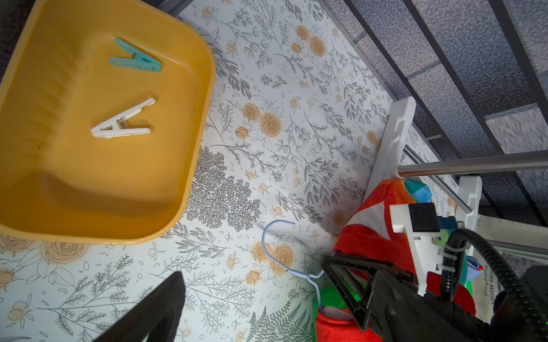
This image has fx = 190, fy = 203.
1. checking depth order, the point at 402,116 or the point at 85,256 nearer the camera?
That would be the point at 85,256.
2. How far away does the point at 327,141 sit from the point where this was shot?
398 mm, roughly.
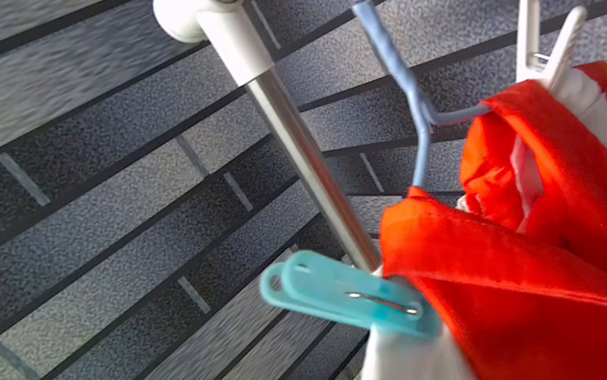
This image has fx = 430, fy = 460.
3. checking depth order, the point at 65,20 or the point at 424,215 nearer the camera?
That would be the point at 424,215.
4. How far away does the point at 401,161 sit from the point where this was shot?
623 mm, roughly.
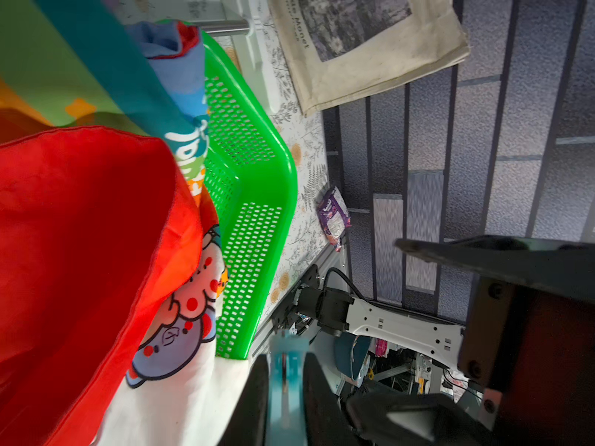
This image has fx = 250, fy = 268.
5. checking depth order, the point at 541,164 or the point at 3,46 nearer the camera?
That would be the point at 3,46.
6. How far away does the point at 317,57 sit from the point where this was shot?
457 mm, roughly.
